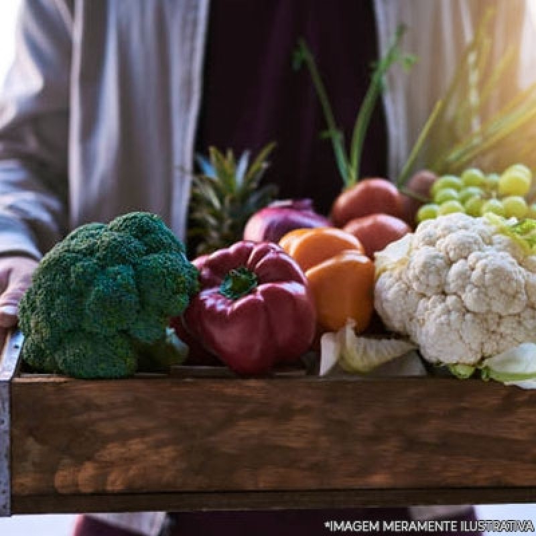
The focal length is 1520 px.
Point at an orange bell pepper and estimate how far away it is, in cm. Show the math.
Position in the image: (334, 275)
Edges: (309, 230), (365, 327)
Size in the image = sqrt((365 - 309)**2 + (327 - 230)**2) = 112 px
Real size ~ 9.5 cm
Distance from the camera = focal length * real size / size in the image = 1520 * 9.5 / 112 = 128.9 cm
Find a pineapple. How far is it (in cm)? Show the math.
Position in the image: (226, 197)
Edges: (196, 253), (270, 143)
Size in the image = sqrt((270 - 196)**2 + (253 - 143)**2) = 133 px
Real size ~ 13.7 cm
Distance from the camera = focal length * real size / size in the image = 1520 * 13.7 / 133 = 156.6 cm
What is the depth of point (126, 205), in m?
1.65
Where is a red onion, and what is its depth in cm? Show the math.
Position in the image: (283, 220)
Edges: (244, 230), (322, 216)
Size in the image = sqrt((322 - 244)**2 + (230 - 216)**2) = 79 px
Real size ~ 7.6 cm
Distance from the camera = focal length * real size / size in the image = 1520 * 7.6 / 79 = 146.2 cm
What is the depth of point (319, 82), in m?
1.63
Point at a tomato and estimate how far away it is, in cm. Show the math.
Position in the image: (367, 201)
Edges: (331, 209), (400, 193)
Size in the image = sqrt((400 - 331)**2 + (209 - 193)**2) = 71 px
Real size ~ 6.9 cm
Distance from the camera = focal length * real size / size in the image = 1520 * 6.9 / 71 = 147.7 cm
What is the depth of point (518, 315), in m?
1.22
